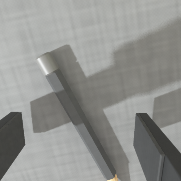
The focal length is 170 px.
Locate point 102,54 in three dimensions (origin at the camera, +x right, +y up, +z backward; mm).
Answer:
(8, 23, -105)

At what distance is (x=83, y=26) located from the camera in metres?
0.100

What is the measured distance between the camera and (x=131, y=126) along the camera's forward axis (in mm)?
119

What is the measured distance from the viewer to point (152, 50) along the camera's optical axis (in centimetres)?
10.5

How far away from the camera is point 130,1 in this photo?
0.318 feet

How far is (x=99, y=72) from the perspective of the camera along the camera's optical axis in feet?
0.355

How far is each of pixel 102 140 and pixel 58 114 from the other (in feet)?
0.123

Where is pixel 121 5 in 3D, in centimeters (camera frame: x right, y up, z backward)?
(1.9, 5.0, -9.7)

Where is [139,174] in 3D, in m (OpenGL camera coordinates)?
(0.039, -0.067, -0.131)

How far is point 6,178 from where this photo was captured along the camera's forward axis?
0.130 metres

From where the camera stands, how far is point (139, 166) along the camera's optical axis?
0.129m

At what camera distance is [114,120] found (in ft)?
0.386

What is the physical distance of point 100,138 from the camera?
0.121m

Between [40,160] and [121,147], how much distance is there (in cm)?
6.2
